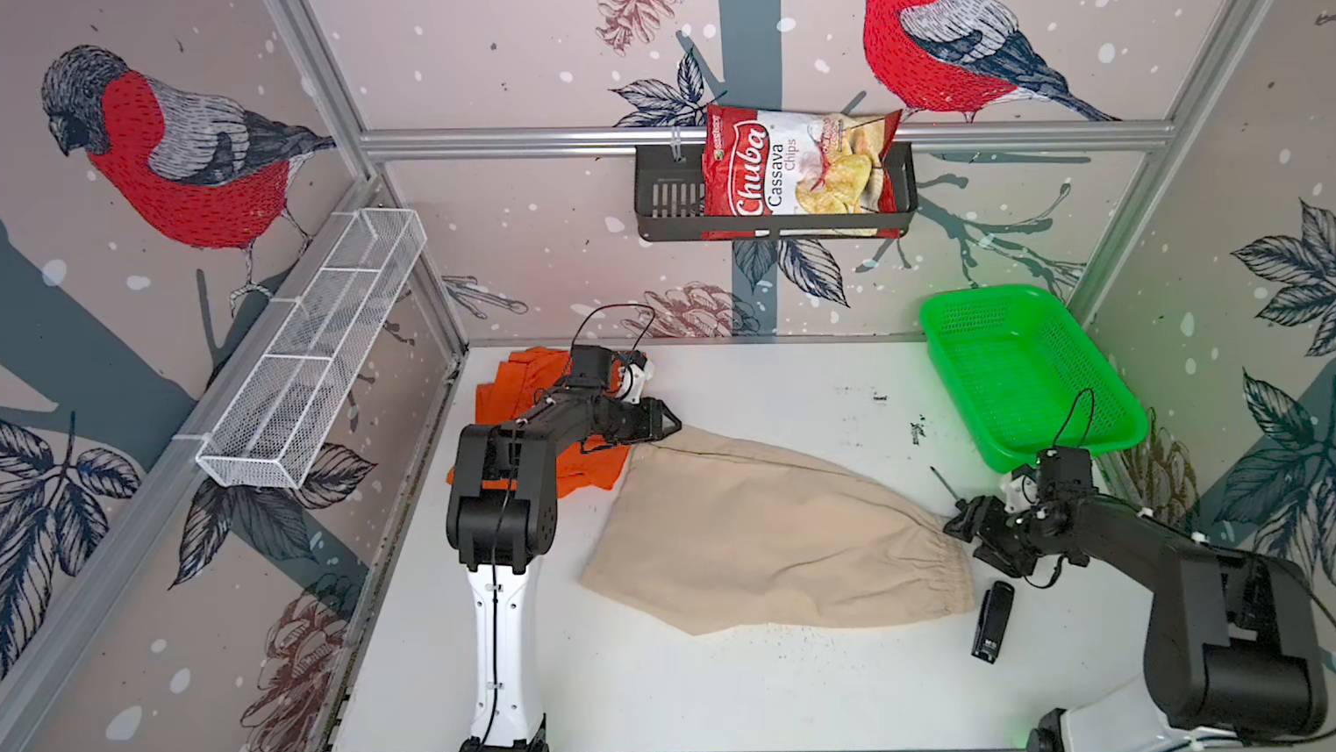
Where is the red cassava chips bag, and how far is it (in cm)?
(754, 161), 88.9 cm
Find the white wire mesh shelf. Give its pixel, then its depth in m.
(371, 256), 0.920 m
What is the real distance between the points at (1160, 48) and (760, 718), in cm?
104.1
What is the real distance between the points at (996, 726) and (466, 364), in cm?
105.9
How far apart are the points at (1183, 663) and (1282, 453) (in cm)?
48.5
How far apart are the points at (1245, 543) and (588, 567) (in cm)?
89.4
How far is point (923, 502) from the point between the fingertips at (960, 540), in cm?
7.9
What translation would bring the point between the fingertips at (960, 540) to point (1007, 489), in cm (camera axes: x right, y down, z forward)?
5.4, -8.2, -3.7
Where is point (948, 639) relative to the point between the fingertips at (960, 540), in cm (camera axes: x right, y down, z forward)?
-4.6, 11.4, -8.4
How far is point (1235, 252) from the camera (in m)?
0.840
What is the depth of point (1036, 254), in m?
1.144
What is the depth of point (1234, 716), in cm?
45.3
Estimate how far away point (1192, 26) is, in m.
0.853
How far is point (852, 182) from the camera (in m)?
0.889
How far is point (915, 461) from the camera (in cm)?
106.1
